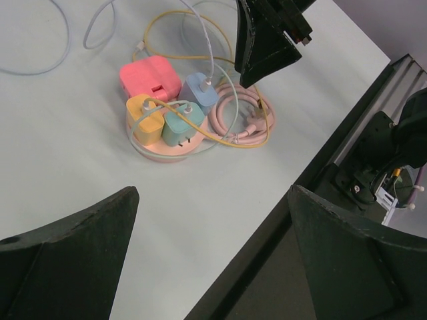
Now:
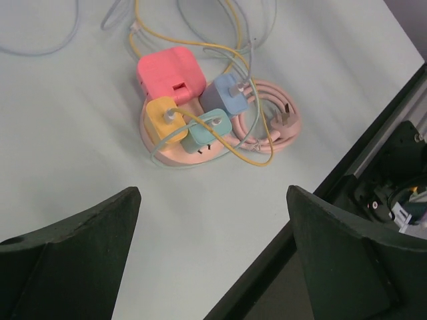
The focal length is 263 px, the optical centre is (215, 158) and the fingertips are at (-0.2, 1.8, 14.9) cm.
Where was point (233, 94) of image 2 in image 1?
[203, 89]
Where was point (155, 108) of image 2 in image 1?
[134, 103]
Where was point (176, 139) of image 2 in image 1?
[154, 129]
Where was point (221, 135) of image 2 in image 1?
[196, 123]
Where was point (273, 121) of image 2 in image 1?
[249, 117]
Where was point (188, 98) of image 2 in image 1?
[166, 98]
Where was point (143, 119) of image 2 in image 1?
[127, 118]
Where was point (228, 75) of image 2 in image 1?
[198, 74]
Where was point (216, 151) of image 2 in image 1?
[196, 142]
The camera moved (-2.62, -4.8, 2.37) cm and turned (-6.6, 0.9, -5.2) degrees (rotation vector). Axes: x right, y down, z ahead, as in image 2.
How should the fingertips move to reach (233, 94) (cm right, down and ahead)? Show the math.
In image 1: (203, 89)
Lens distortion: small
Corrected for the turn = (203, 89) rotated by (6.6, -0.9, 5.2) degrees = (206, 54)
Shift in y = 54 - 94 = -40 px
Pixels from centre = 54 - 158 = -104 px
Depth = (focal length * move down - pixels from centre * move ahead) / shift = (263 * (-4.8) - (-104) * 2.37) / (-40) = (-1262.4 - (-246.48)) / (-40) = -1015.92 / (-40) = 25.4 cm
Right of the camera = (x - centre x) * depth / focal length = (233 - 215) * 25.4 / 263 = 1.7 cm
Down from the camera = (y - centre y) * depth / focal length = (94 - 158) * 25.4 / 263 = -6.2 cm
From the fingertips = (right, down, depth) - fingertips = (1.7, -6.2, 25.4) - (-0.2, 1.8, 14.9) = (1.9, -8.0, 10.5) cm
If I closed now, would that point be between the fingertips? no
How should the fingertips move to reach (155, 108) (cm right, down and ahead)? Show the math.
In image 1: (134, 103)
Lens distortion: small
Corrected for the turn = (134, 103) rotated by (6.6, -0.9, 5.2) degrees = (134, 62)
Shift in y = 62 - 108 = -46 px
Pixels from centre = 62 - 158 = -96 px
Depth = (focal length * move down - pixels from centre * move ahead) / shift = (263 * (-4.8) - (-96) * 2.37) / (-46) = (-1262.4 - (-227.52)) / (-46) = -1034.88 / (-46) = 22.5 cm
Right of the camera = (x - centre x) * depth / focal length = (155 - 215) * 22.5 / 263 = -5.1 cm
Down from the camera = (y - centre y) * depth / focal length = (108 - 158) * 22.5 / 263 = -4.3 cm
From the fingertips = (right, down, depth) - fingertips = (-5.1, -4.3, 22.5) - (-0.2, 1.8, 14.9) = (-4.9, -6.1, 7.6) cm
If I closed now, would that point be between the fingertips? no
